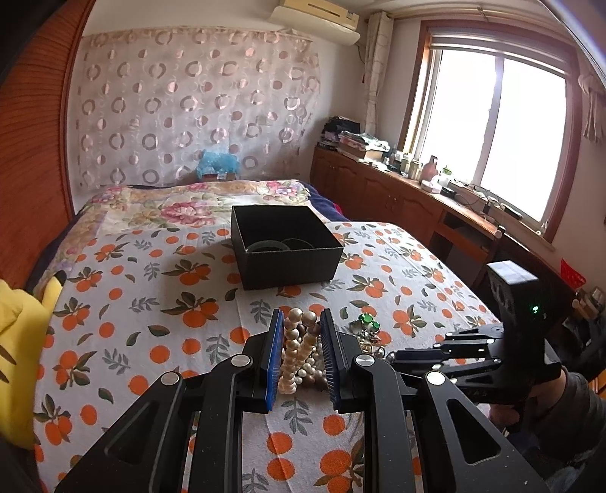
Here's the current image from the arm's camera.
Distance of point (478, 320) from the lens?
12.3 inches
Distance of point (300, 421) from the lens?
6.5 inches
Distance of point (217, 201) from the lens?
47.3 inches
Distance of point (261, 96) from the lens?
66.9 inches
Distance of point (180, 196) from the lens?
45.9 inches
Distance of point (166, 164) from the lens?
65.7 inches
